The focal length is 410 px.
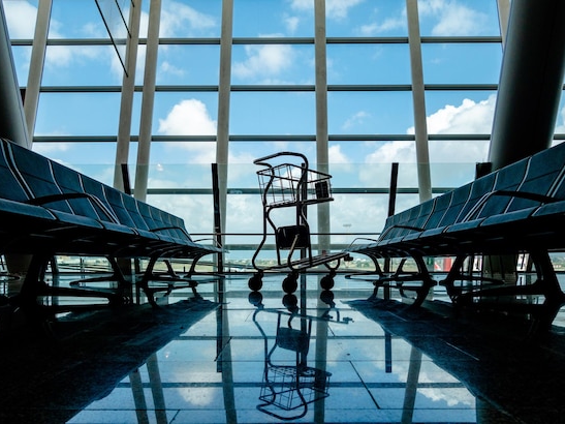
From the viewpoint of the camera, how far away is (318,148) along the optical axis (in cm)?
873

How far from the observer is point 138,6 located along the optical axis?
971cm

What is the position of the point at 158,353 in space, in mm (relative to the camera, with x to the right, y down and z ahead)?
(-396, 451, 1299)

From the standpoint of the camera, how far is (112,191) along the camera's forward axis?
3.98m

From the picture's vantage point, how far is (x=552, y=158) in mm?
2500

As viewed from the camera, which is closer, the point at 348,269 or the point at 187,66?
the point at 348,269

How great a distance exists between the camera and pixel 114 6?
757cm

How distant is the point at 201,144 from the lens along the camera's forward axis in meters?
8.93

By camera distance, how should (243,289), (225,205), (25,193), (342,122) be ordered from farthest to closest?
(342,122), (225,205), (243,289), (25,193)

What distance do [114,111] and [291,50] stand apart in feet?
14.0

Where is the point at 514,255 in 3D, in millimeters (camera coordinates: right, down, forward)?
(2899, 548, 5135)

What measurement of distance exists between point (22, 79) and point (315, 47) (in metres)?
6.65

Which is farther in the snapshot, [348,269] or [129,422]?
[348,269]

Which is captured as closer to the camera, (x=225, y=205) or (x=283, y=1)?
(x=225, y=205)

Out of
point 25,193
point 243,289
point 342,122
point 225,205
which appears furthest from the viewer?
point 342,122

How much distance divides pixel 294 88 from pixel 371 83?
1689 mm

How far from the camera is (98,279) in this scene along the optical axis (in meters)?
4.40

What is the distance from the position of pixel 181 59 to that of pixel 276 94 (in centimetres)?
240

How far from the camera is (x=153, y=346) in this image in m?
1.39

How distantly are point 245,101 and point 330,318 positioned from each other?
7.76 meters

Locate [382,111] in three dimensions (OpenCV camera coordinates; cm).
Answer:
(218, -219, 891)

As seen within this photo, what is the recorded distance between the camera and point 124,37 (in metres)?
8.98

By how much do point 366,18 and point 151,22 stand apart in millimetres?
5024
